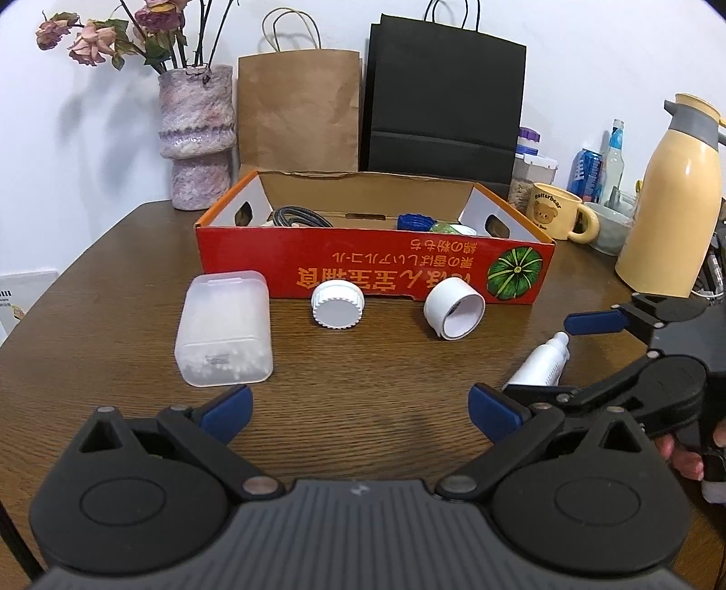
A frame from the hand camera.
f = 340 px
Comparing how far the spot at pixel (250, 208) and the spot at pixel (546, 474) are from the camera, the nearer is the spot at pixel (546, 474).
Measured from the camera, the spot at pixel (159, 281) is 31.3 centimeters away.
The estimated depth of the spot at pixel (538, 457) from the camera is 7.3 centimeters.
